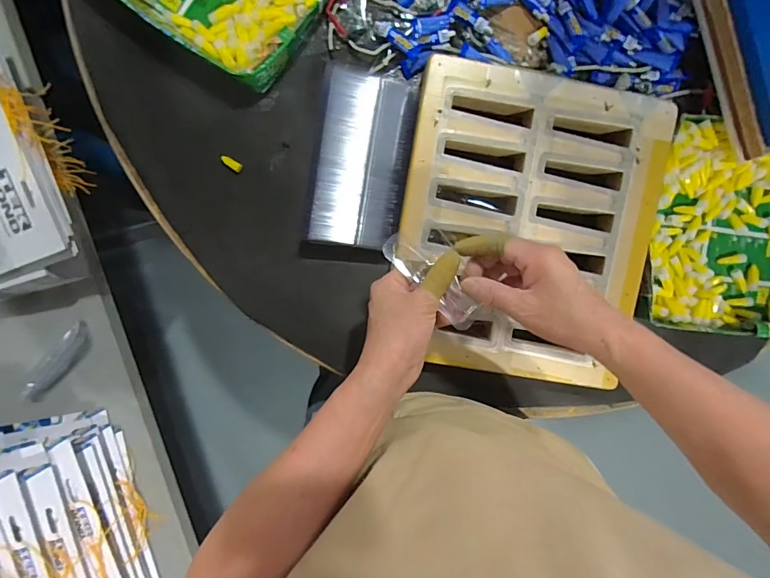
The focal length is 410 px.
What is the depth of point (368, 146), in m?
0.453
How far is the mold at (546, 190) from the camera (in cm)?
48.5
